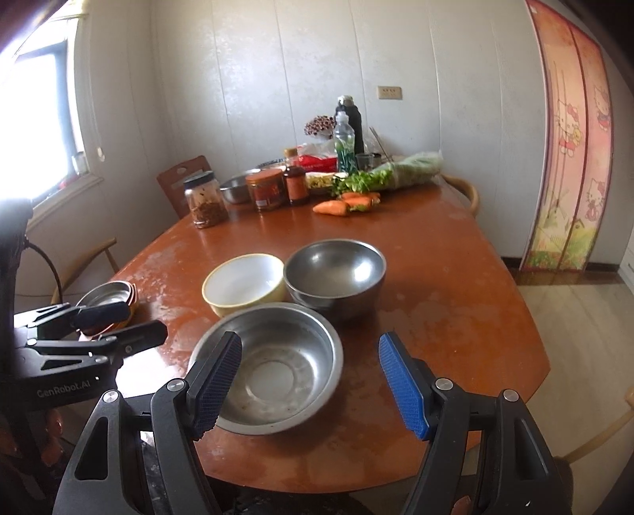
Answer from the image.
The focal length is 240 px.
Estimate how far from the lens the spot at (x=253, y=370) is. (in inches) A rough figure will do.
It's 10 inches away.
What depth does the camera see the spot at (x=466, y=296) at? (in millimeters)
Approximately 286 millimeters.
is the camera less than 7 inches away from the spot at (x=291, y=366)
no
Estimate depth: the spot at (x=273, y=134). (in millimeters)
About 1217 millimeters from the camera.
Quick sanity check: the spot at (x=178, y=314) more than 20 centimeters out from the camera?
yes
